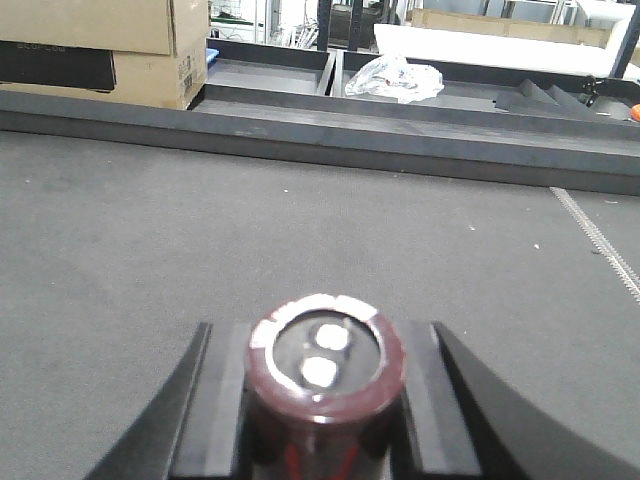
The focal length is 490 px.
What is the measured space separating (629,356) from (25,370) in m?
0.637

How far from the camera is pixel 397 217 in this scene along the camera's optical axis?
771 millimetres

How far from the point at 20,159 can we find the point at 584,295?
2.888 feet

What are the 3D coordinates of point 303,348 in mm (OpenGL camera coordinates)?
(-3, -23, -90)

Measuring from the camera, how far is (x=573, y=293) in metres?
0.650

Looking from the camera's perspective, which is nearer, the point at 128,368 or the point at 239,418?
the point at 239,418

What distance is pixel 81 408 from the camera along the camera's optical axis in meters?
0.448

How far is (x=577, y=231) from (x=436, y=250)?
0.829 feet

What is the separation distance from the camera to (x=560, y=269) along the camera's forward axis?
692mm

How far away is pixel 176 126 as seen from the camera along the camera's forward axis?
0.879 meters

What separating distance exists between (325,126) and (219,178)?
20.5cm

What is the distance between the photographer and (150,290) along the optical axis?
58.7 cm

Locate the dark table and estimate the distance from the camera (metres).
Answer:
(151, 250), 0.650 metres

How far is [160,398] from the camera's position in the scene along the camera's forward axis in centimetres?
8.6

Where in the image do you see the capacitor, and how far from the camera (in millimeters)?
[326,352], 90 millimeters

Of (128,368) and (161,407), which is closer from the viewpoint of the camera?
(161,407)

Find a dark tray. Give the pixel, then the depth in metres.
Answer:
[269, 73], 1.681 metres

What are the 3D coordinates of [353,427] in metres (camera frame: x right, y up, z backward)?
(0.006, -0.033, -0.081)

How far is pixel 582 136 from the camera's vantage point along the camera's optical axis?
1.103 metres

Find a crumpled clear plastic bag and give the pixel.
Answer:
(396,79)

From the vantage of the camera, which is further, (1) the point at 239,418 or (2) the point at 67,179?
(2) the point at 67,179
